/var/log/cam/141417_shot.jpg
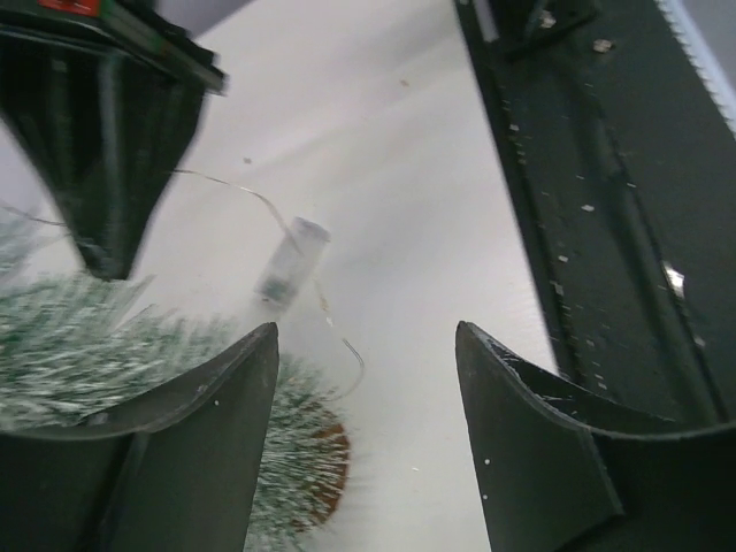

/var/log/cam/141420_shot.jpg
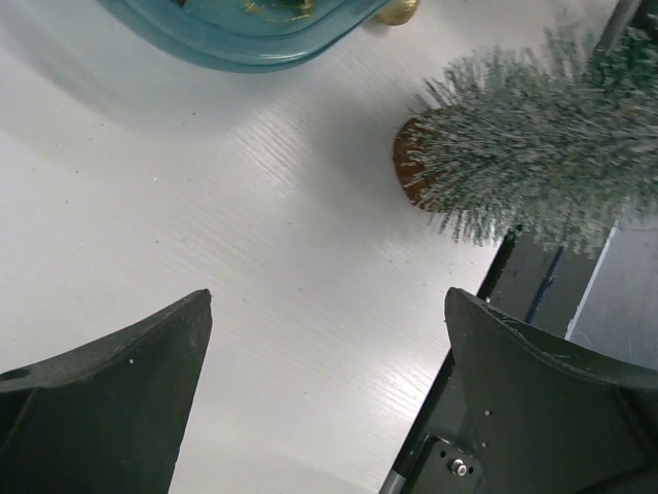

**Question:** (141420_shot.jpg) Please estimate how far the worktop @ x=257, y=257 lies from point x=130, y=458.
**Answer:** 19.9 cm

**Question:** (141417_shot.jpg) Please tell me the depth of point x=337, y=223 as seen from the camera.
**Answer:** 39.7 cm

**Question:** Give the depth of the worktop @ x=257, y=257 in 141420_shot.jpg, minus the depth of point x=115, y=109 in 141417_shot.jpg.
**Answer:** 13.3 cm

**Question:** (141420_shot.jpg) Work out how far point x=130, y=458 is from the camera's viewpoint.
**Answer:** 8.9 cm

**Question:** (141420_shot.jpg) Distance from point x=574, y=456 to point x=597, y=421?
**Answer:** 1.2 cm

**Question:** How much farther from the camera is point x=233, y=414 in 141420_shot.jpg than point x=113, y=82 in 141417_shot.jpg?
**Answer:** 12.9 cm

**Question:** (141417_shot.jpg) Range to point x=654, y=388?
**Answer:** 24.0 cm

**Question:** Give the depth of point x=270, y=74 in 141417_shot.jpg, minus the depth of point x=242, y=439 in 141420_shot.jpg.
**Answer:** 25.4 cm

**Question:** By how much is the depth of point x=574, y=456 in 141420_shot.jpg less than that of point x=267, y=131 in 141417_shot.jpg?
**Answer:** 42.4 cm

